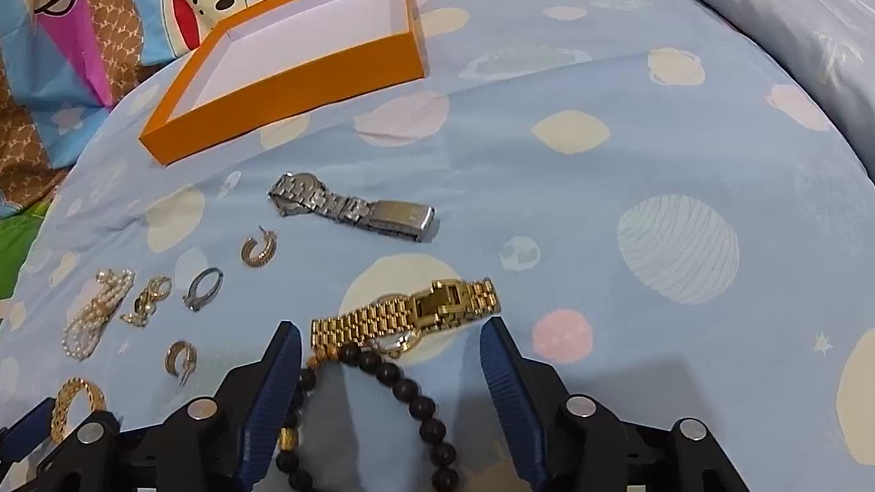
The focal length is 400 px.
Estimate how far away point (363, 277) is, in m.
0.156
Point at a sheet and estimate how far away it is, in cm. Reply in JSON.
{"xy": [679, 235], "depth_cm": 11.9}
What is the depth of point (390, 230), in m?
0.161
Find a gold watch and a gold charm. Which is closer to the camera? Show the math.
Gold watch: pixel (390, 323), depth ≈ 13.5 cm
Gold charm: pixel (265, 256), depth ≈ 17.8 cm
Compare the depths: 13.5 < 17.8
Closer to the camera: gold watch
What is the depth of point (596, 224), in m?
0.135
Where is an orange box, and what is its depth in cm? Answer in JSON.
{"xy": [337, 37], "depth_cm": 30.4}
